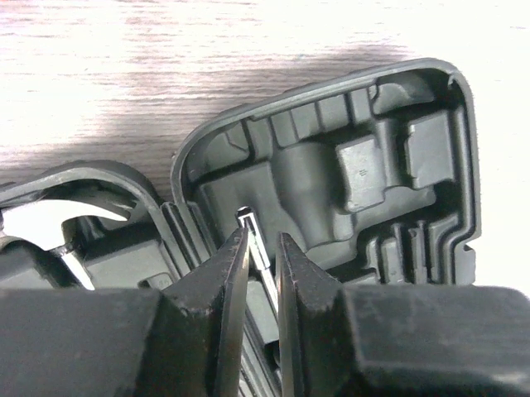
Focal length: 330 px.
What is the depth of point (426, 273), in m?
0.192
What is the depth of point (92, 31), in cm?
13.7
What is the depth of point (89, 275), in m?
0.155
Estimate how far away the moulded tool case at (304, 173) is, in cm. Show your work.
Real size ≈ 20.2 cm
Edge pixels: (34, 177), (477, 171)
Size in pixels = √((477 − 34)² + (177 − 171)²) = 443 px
Depth = focal length × real size ÷ size in pixels = 330 × 20.2 ÷ 443 = 15.0 cm
